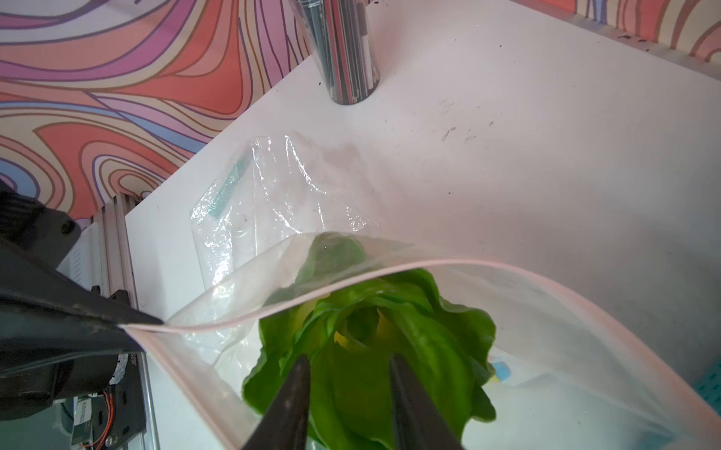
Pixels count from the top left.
### Depth of point (197, 34) from the viewer in cm?
approximately 40.6cm

### Quick check: how far is point (315, 419) from point (427, 105) in cm?
approximately 36.0cm

### For the log: distance between point (620, 24) and point (94, 59) in cm?
approximately 71.0cm

### Let me know the depth of point (427, 105). Measure in cm.
approximately 35.1cm

